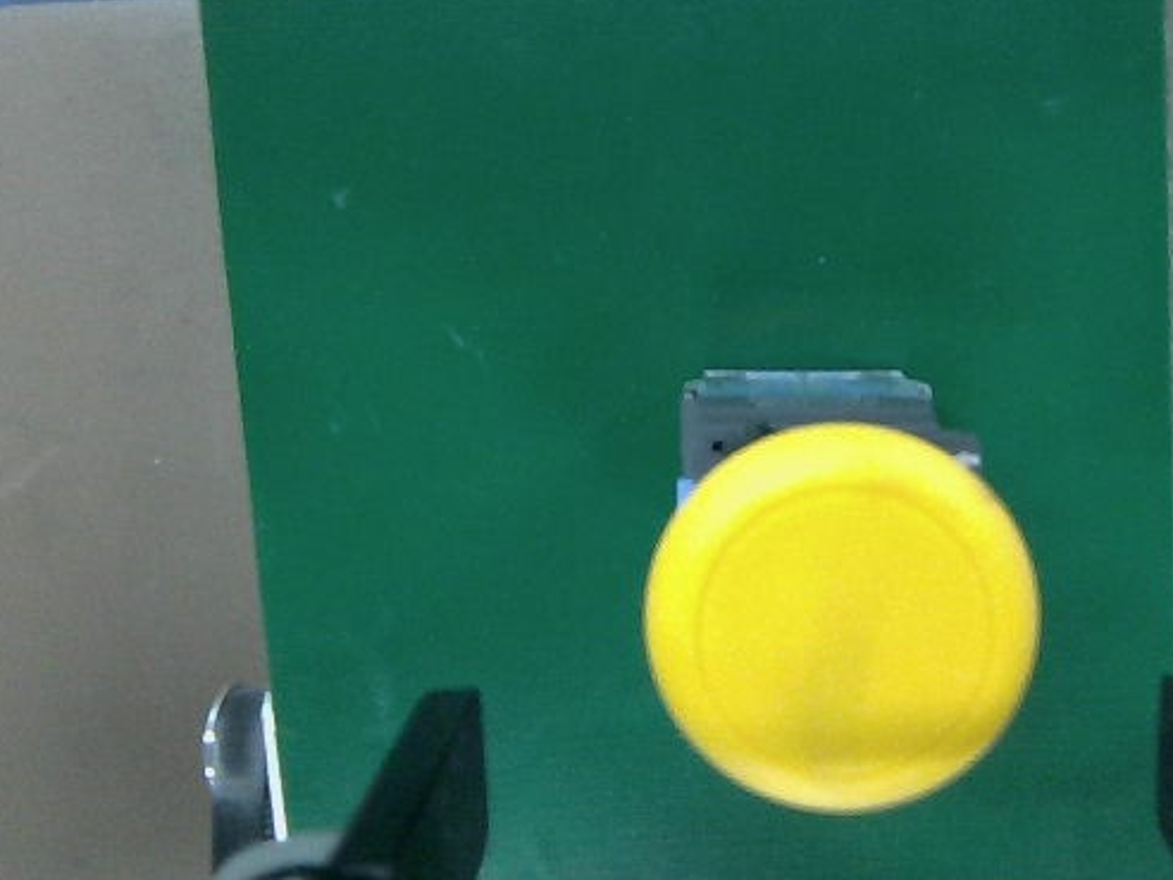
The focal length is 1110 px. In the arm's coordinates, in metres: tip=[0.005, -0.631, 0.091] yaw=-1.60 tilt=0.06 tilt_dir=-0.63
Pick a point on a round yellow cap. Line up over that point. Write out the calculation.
Round yellow cap: at (840, 611)
Spot straight below the gripper: (813, 707)
Error right in the image ≈ 0.001 m
Error up in the image ≈ 0.023 m
Image right, in the arm's axes = (cos(yaw), sin(yaw)) = (cos(-1.60), sin(-1.60)) = (-0.029, -1.000)
Image up, in the arm's axes = (-sin(yaw), cos(yaw)) = (1.000, -0.029)
Move = error right * image right + error up * image up = 0.001 * (-0.029, -1.000) + 0.023 * (1.000, -0.029) = (0.023, -0.002) m
New position = tip + move = (0.005, -0.631) + (0.023, -0.002) = (0.028, -0.633) m
Distance to move = sqrt(0.023^2 + (-0.002)^2) = 0.023 m
Lined up before moving (within 0.02 m)? 0.023 >= 0.02, so no
